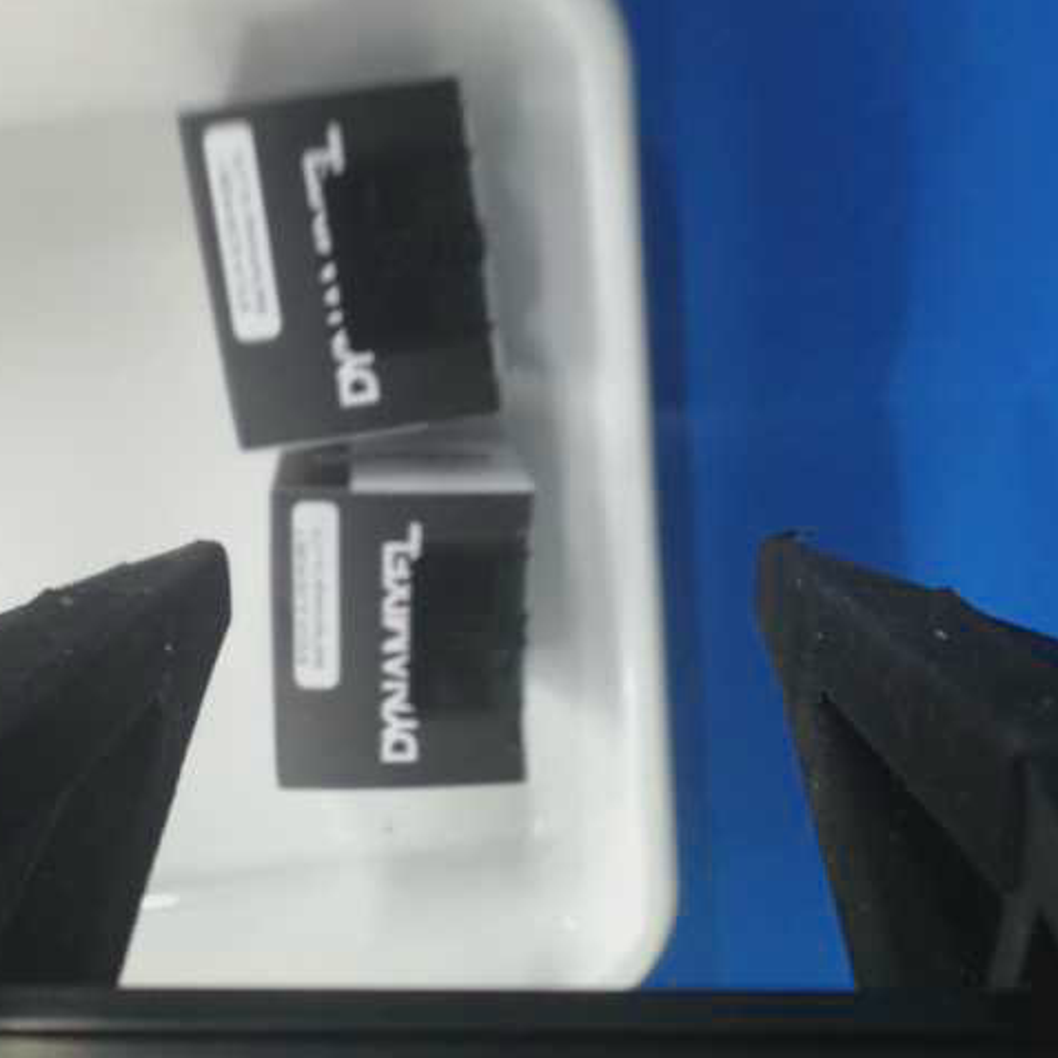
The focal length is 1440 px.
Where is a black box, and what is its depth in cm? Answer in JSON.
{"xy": [338, 220], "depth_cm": 24.3}
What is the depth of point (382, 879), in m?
0.335
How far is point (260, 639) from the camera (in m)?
0.318
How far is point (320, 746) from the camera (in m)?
0.268
